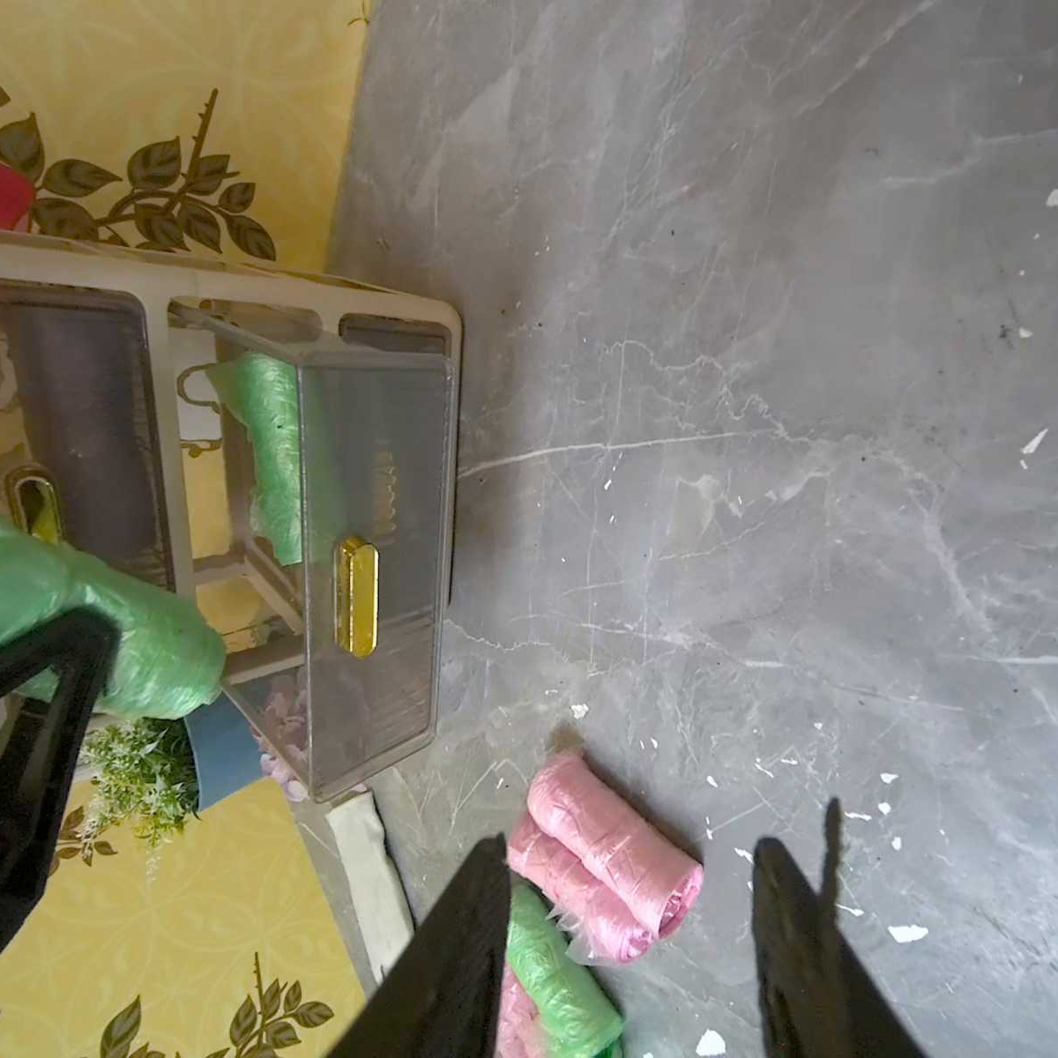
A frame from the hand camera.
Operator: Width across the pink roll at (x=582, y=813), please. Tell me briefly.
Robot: The pink roll at (x=582, y=813): about 0.037 m.
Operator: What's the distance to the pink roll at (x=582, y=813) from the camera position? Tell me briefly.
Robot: 0.326 m.
